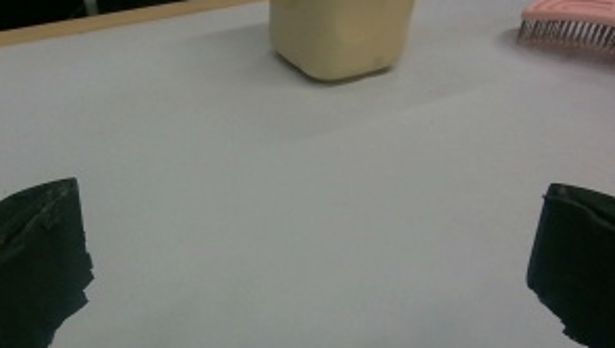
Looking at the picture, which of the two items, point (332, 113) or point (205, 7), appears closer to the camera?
point (332, 113)

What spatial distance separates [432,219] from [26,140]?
0.760 feet

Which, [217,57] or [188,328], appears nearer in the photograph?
[188,328]

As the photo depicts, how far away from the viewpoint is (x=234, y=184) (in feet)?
0.766

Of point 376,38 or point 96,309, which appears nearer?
point 96,309

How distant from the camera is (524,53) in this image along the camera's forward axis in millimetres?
382

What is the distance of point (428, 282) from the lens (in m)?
0.193

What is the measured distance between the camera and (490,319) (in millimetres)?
181

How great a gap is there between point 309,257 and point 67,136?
0.166 metres

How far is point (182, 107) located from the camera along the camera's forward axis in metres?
0.291

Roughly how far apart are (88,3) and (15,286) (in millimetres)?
1750

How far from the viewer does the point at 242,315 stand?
17.3cm

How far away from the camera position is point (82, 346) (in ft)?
0.515

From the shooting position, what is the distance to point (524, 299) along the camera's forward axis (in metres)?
0.189

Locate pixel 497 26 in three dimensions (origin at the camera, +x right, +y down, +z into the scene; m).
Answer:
(0.169, -0.133, 0.427)

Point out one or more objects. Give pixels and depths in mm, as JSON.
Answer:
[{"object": "brush", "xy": [611, 23], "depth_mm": 366}]

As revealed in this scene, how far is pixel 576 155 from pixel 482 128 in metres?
0.052

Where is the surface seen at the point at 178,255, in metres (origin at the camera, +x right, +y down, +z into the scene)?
(-0.057, 0.036, 0.194)
